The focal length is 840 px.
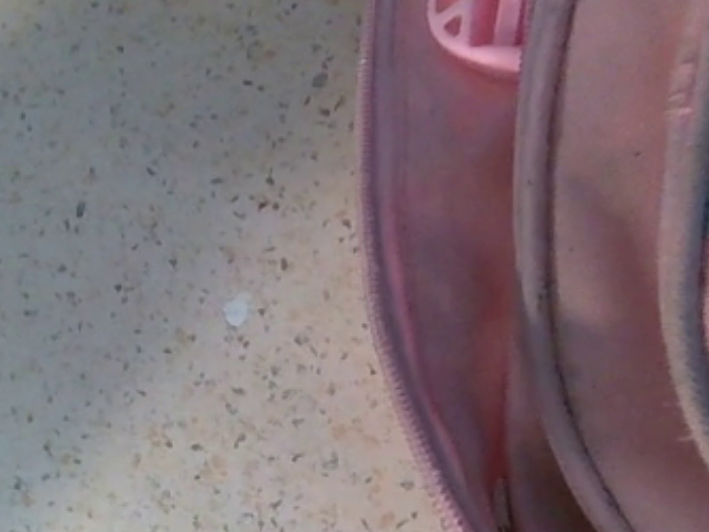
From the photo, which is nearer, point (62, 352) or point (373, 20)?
point (373, 20)

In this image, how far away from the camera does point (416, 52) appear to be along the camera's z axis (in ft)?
0.664

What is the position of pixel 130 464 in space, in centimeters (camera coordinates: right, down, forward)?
(-6.7, 6.0, 24.2)

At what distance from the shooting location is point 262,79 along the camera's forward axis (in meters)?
0.250

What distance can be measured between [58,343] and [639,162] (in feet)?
0.578

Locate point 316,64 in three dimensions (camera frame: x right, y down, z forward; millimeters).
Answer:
(-12, -59, 246)

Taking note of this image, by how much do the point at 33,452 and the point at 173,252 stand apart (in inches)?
3.08

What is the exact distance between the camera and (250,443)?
23.4 cm

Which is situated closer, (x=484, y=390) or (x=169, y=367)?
(x=484, y=390)

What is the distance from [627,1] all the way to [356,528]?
0.467ft

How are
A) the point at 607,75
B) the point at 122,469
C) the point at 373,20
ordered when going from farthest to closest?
the point at 122,469, the point at 373,20, the point at 607,75

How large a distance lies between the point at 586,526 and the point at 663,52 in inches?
3.52

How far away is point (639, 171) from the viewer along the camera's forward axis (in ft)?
0.539

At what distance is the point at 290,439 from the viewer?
9.13 inches

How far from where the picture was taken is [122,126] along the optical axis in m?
0.259

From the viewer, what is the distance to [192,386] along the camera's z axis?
0.790ft

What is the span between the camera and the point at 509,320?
0.606 feet

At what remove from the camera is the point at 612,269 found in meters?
0.164

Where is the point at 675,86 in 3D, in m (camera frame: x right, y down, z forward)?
(0.051, -0.029, 0.143)

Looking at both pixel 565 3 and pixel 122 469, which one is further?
pixel 122 469

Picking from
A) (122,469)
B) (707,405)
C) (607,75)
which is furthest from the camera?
(122,469)

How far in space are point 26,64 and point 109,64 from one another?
1.29 inches

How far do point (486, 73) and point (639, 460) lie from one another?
0.299 ft
